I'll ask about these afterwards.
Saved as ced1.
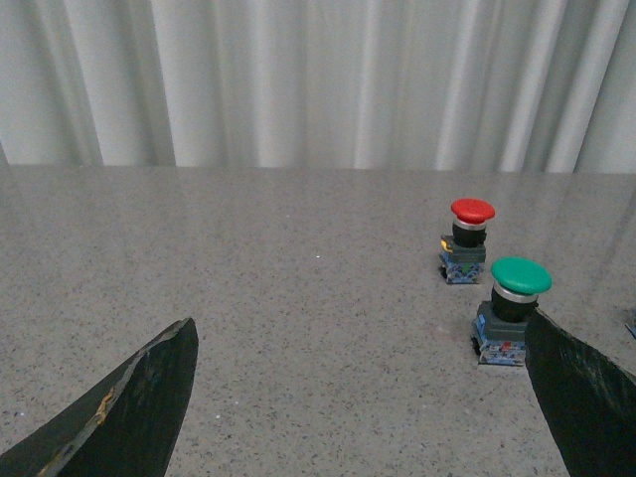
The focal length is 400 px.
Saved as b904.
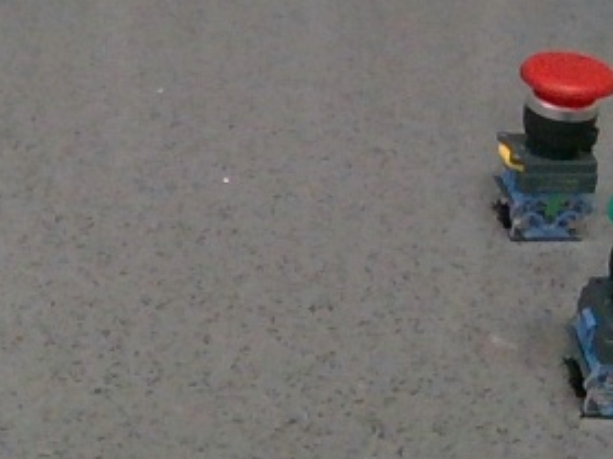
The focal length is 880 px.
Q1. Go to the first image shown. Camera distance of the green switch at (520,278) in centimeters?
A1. 26.4 cm.

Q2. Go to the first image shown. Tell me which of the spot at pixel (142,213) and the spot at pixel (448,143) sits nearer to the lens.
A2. The spot at pixel (142,213).

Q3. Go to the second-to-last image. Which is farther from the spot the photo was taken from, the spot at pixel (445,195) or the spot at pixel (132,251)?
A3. The spot at pixel (445,195).

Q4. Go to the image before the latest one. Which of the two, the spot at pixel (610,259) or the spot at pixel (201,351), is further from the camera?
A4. The spot at pixel (610,259).

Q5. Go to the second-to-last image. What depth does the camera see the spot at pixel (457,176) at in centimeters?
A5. 65.2 cm.

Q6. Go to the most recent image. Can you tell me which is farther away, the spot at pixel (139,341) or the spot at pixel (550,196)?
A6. The spot at pixel (550,196).

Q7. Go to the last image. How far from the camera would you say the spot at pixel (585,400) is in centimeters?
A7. 31.1 cm.

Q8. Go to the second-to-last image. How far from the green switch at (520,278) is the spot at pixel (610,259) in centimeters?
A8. 24.3 cm.

